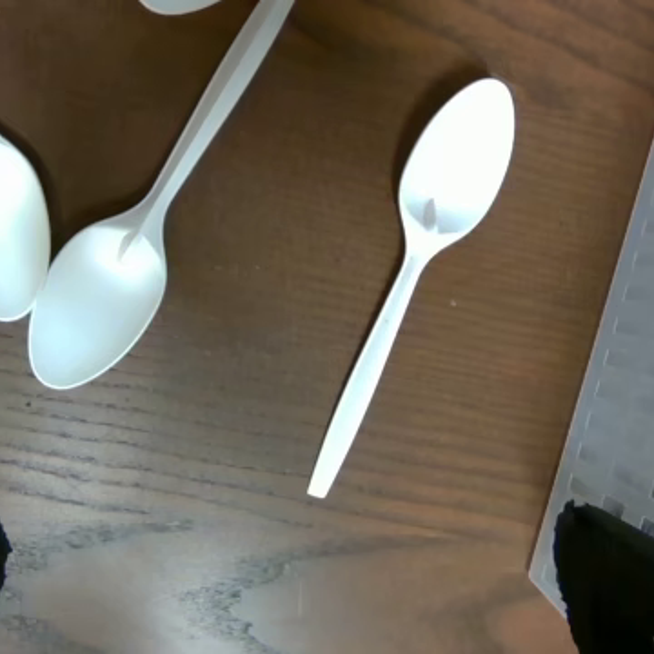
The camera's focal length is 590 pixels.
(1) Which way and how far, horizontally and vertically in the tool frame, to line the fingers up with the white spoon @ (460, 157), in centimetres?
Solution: 7.0 cm to the right, 3.3 cm up.
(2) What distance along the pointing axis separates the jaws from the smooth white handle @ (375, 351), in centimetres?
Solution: 13.3 cm.
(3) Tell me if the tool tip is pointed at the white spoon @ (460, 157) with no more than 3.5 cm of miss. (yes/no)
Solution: No.
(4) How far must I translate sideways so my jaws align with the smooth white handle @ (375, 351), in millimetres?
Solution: 40 mm to the right.
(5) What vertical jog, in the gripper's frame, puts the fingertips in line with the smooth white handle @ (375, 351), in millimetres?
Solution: 38 mm down.
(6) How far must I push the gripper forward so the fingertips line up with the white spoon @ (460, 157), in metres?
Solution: 0.153 m.
